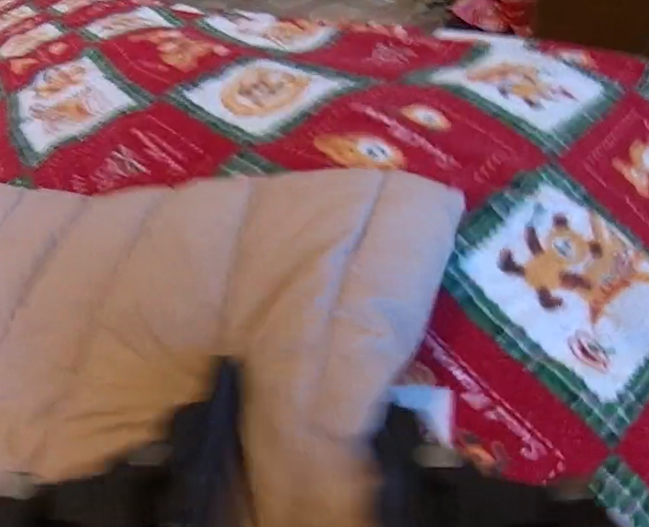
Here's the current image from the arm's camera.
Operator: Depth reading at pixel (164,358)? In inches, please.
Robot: 4.9
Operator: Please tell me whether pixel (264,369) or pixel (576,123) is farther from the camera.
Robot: pixel (576,123)
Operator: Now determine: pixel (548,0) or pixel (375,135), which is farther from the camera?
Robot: pixel (548,0)
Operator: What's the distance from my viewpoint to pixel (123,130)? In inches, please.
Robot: 9.4
